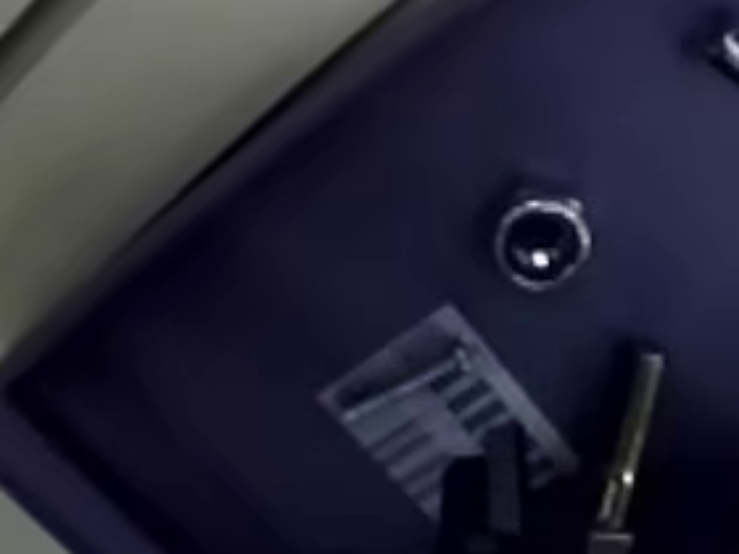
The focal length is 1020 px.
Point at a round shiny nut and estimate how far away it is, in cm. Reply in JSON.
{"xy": [539, 241], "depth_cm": 19.3}
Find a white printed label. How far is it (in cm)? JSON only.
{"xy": [444, 399], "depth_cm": 21.6}
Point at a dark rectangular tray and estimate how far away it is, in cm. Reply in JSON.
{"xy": [289, 309], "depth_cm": 20.5}
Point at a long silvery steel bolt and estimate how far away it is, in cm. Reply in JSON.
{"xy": [624, 449], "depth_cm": 21.3}
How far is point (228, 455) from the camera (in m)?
0.221
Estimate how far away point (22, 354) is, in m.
0.186
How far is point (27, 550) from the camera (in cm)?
24.0
